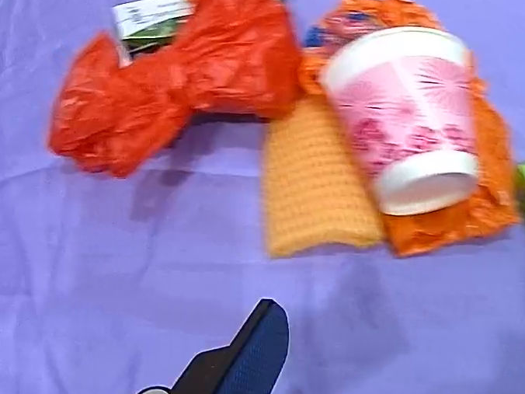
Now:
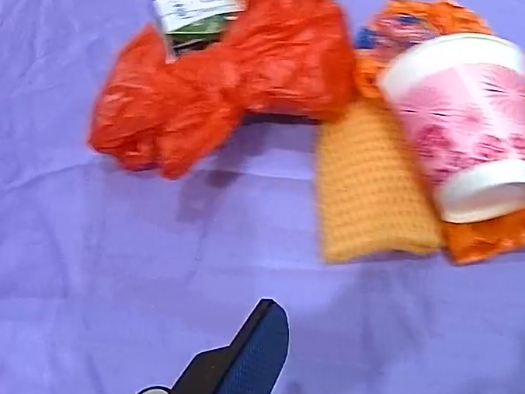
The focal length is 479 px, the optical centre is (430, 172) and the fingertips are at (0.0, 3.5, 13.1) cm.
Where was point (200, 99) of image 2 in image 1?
[149, 101]
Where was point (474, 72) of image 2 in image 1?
[410, 65]
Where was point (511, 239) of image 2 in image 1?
[455, 231]
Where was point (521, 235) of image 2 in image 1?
[465, 226]
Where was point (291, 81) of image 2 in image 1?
[234, 80]
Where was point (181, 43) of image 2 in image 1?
[136, 48]
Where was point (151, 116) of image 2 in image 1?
[104, 119]
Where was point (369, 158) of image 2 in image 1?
[312, 153]
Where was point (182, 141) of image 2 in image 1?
[130, 142]
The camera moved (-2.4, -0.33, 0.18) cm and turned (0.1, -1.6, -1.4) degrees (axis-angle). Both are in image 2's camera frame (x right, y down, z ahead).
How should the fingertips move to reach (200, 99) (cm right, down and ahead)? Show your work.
In image 1: (149, 101)
Lens distortion: too large to triangulate
Depth by eye ≈ 22.2 cm
Right of the camera ≈ -11.7 cm
Down from the camera ≈ -3.7 cm
Offset = (right, down, depth) - fingertips = (-11.7, -3.7, 22.2) - (0.0, 3.5, 13.1) = (-11.7, -7.2, 9.1) cm
Would closing now pinch that exact spot? no
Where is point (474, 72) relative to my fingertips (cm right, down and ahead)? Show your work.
In image 1: (410, 65)
Lens distortion: small
Corrected for the turn = (410, 65) rotated by (-0.1, 1.6, 1.4) degrees = (426, 66)
Shift in x = 426 - 474 = -48 px
Pixels from centre = 426 - 430 = -4 px
Depth = (focal length × move right - pixels from centre × move ahead) / shift = (479 × (-2.4) - (-4) × 0.18) / (-48) = (-1149.6 - (-0.72)) / (-48) = -1148.88 / (-48) = 23.9 cm
Right of the camera = (x - centre x) × depth / focal length = (474 - 430) × 23.9 / 479 = 2.2 cm
Down from the camera = (y - centre y) × depth / focal length = (72 - 172) × 23.9 / 479 = -5.0 cm
Offset = (right, down, depth) - fingertips = (2.2, -5.0, 23.9) - (0.0, 3.5, 13.1) = (2.2, -8.5, 10.8) cm
Would closing now pinch that exact spot? no
